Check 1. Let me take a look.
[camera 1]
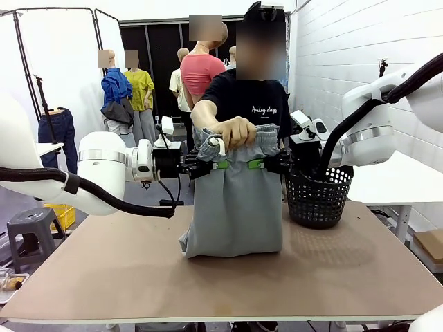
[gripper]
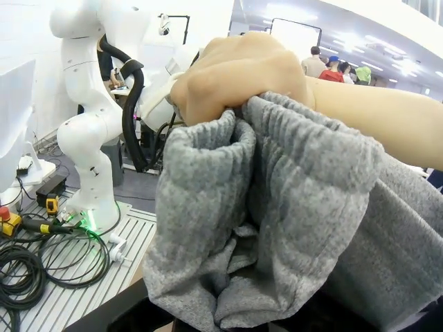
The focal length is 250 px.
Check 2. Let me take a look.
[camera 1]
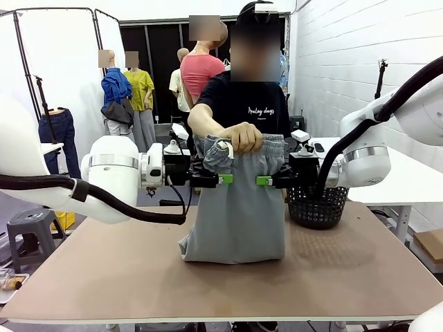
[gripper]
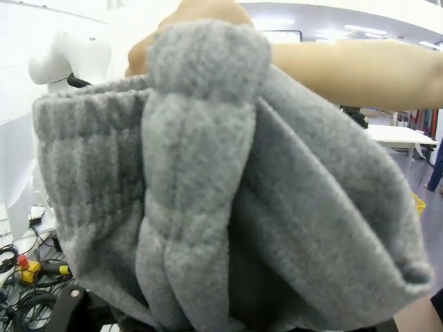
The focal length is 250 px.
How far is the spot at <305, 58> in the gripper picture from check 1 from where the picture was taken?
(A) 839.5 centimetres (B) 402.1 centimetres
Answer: (B) 402.1 centimetres
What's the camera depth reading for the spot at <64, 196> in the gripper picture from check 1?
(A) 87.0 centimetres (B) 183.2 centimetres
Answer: (A) 87.0 centimetres
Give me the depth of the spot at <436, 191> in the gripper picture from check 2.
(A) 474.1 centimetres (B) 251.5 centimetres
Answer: (B) 251.5 centimetres
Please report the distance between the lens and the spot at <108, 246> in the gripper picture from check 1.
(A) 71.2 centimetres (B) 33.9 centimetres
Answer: (A) 71.2 centimetres
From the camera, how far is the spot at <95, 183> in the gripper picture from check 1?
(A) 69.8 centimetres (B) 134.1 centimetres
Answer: (A) 69.8 centimetres
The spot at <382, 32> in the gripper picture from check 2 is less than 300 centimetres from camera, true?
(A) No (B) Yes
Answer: (A) No
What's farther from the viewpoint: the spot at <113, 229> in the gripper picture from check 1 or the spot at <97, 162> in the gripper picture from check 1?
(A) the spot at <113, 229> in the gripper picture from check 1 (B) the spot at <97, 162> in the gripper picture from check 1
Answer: (A) the spot at <113, 229> in the gripper picture from check 1
